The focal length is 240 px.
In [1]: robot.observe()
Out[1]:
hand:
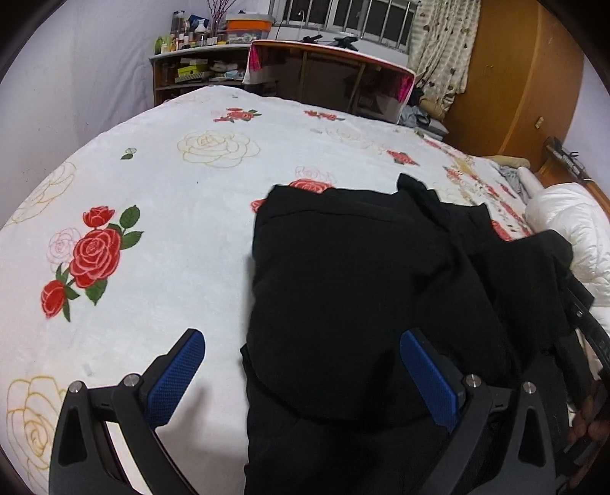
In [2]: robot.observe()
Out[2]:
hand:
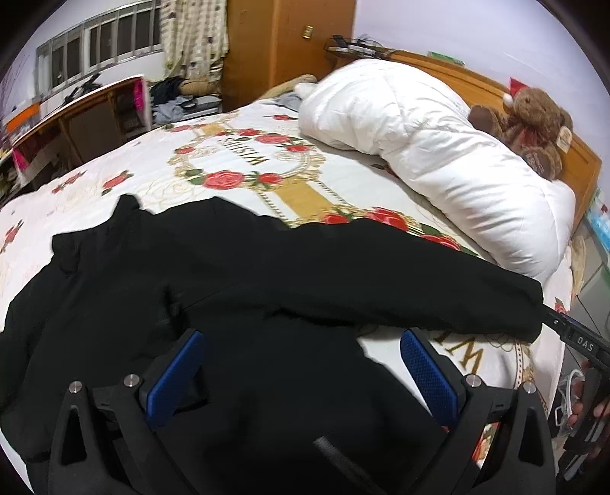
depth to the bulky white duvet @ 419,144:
40.0 cm
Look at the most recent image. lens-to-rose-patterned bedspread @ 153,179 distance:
47.5 cm
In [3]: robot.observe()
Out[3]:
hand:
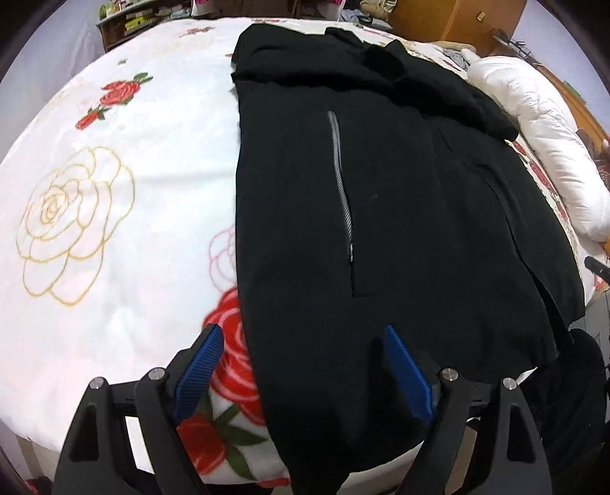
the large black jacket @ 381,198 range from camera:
17.0 cm
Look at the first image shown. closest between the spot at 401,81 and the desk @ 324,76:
the spot at 401,81
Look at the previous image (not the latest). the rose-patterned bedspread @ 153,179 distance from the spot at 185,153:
16.6 cm
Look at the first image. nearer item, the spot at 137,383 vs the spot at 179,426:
the spot at 137,383
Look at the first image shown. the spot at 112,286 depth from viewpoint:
19.6 cm
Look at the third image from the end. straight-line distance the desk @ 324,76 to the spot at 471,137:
106.7 cm
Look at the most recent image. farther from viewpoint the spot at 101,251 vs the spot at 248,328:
the spot at 101,251
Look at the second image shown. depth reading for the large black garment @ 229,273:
25.6 cm
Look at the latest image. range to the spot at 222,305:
15.2 cm
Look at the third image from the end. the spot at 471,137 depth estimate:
110.6 cm
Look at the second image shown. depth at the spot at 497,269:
30.0 cm
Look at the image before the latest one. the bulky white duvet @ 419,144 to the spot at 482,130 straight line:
35.0 cm
